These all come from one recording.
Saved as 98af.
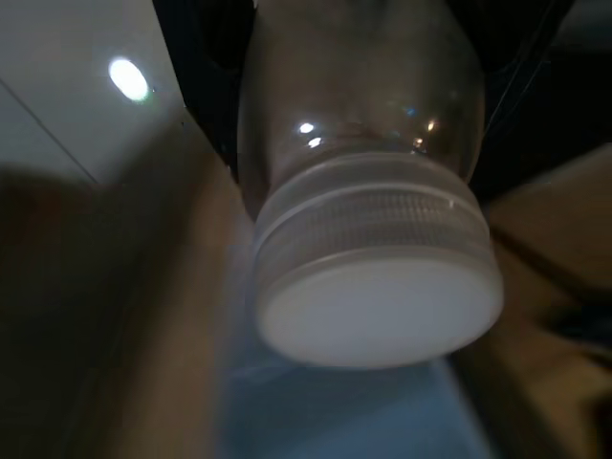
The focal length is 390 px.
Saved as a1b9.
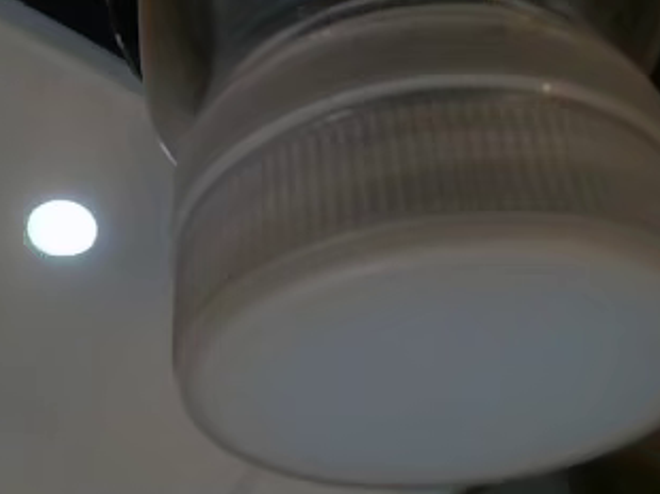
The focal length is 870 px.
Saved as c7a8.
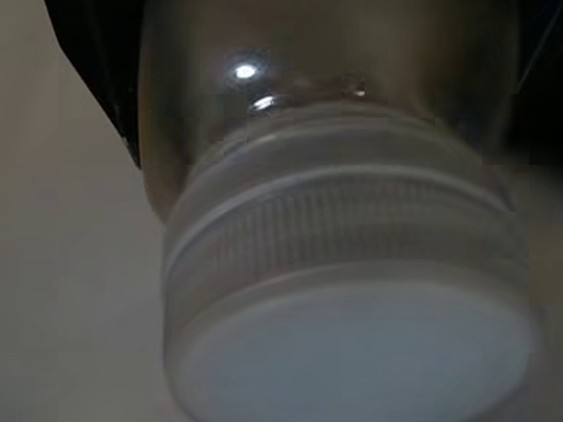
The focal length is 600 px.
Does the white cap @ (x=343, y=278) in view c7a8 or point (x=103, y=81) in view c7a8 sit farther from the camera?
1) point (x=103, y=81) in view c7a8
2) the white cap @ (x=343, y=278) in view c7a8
1
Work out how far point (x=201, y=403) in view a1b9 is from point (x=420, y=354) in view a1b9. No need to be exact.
2 centimeters
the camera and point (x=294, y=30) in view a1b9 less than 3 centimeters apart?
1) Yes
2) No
2
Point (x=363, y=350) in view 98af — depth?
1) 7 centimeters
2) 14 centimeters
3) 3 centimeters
1
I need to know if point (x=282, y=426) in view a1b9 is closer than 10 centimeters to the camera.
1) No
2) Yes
2
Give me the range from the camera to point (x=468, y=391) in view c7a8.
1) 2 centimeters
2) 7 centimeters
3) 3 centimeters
2
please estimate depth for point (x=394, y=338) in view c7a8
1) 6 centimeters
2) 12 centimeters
1
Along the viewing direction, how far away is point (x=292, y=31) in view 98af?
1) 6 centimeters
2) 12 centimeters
1
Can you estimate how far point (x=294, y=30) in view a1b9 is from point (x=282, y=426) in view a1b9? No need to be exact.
3 centimeters
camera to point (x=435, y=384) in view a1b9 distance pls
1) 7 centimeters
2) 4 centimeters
1
